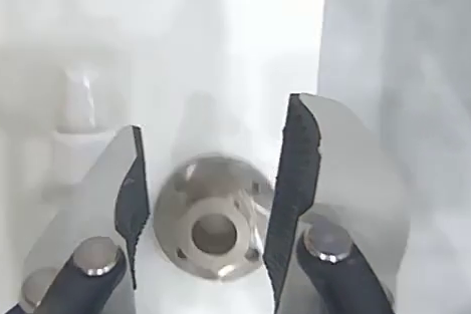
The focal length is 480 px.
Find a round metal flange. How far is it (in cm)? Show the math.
Pixel: (214, 206)
Edges: (201, 277), (220, 155)
Size in pixels = sqrt((220 - 201)**2 + (277 - 155)**2) = 123 px
Real size ~ 5.2 cm
Distance = focal length * real size / size in pixels = 480 * 5.2 / 123 = 20.3 cm
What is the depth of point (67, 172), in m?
0.218
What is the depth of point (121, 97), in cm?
21.3
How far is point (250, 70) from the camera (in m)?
0.204
